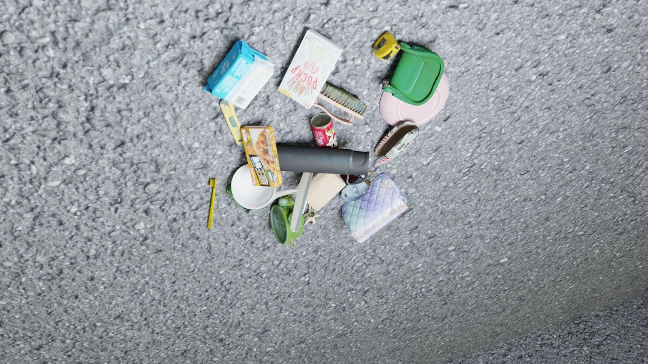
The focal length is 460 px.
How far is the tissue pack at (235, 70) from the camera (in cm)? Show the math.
Edges: (259, 52), (223, 99)
Actual size across the line of sight ~ 12.7 cm
Size in pixels = sqrt((259 - 223)**2 + (99 - 52)**2) = 59 px
Depth = focal length * actual size / size in pixels = 460 * 12.7 / 59 = 99.0 cm
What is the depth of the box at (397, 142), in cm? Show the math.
Edges: (378, 162), (416, 125)
Actual size across the line of sight ~ 14.4 cm
Size in pixels = sqrt((416 - 378)**2 + (162 - 125)**2) = 53 px
Depth = focal length * actual size / size in pixels = 460 * 14.4 / 53 = 125.0 cm
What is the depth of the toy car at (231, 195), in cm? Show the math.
Edges: (227, 185), (244, 209)
Actual size across the line of sight ~ 7.8 cm
Size in pixels = sqrt((244 - 227)**2 + (209 - 185)**2) = 29 px
Depth = focal length * actual size / size in pixels = 460 * 7.8 / 29 = 123.7 cm
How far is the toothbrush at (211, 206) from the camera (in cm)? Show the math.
Edges: (212, 177), (210, 229)
Actual size across the line of sight ~ 14.0 cm
Size in pixels = sqrt((212 - 210)**2 + (229 - 177)**2) = 52 px
Depth = focal length * actual size / size in pixels = 460 * 14.0 / 52 = 123.8 cm
